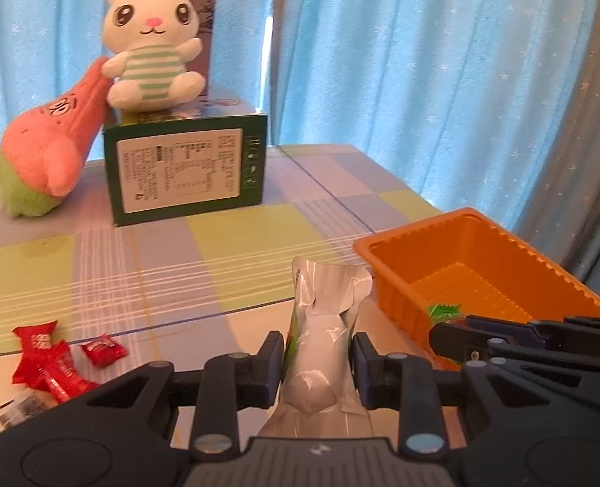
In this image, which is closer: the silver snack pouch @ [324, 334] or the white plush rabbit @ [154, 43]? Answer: the silver snack pouch
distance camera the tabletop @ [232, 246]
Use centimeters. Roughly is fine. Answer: 41 centimeters
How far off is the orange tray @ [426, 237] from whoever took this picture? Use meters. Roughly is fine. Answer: 0.38 meters
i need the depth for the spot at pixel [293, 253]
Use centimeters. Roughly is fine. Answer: 41 centimeters
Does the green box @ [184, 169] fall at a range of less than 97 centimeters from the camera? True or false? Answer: true
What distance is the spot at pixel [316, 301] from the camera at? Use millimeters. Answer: 155 millimeters
